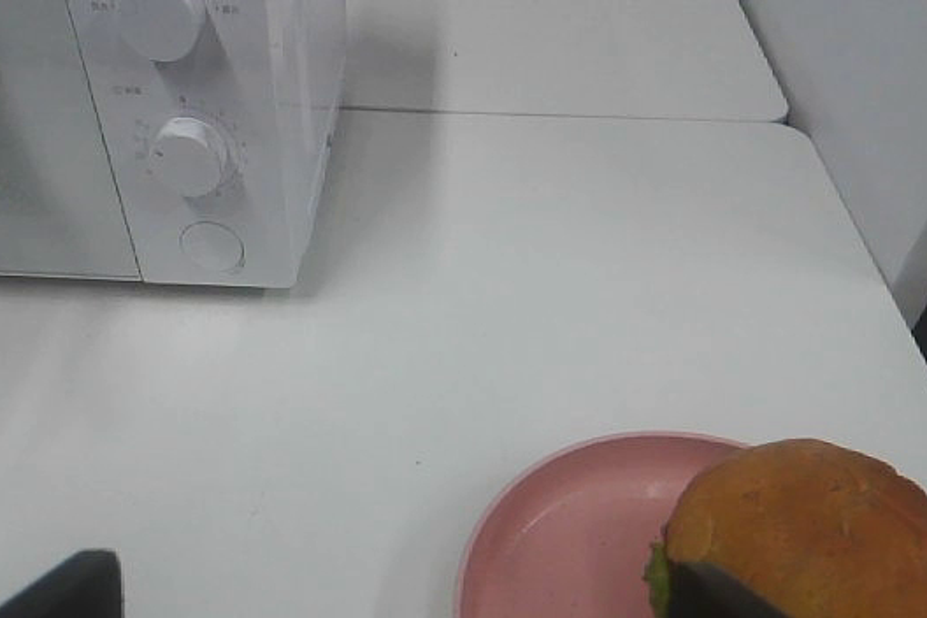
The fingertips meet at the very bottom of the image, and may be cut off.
How far left or right of the fingertips is the plate located at (578, 615) in millimetres? Return JSON. Use signs: + is right. Answer: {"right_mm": 81}
How far ahead of your fingertips is the plate located at (578, 615), counting only the way the gripper faces in millimetres? Return JSON. Answer: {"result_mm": 219}
How far to the side of the end effector does the burger located at (824, 546) lie in millimetres? Return JSON. Positive means right. Answer: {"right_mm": 143}
How far must the jaws travel forward to reach the level of the burger located at (824, 546) in millimetres? Return JSON. Answer: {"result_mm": 151}
